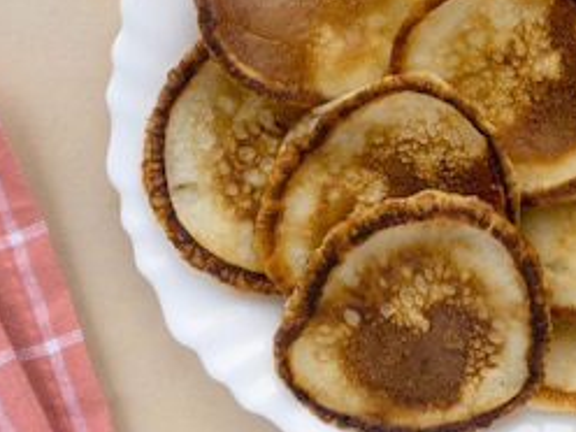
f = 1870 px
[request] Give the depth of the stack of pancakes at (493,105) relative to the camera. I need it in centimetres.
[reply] 60 cm
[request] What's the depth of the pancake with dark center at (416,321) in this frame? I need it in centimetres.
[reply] 61 cm
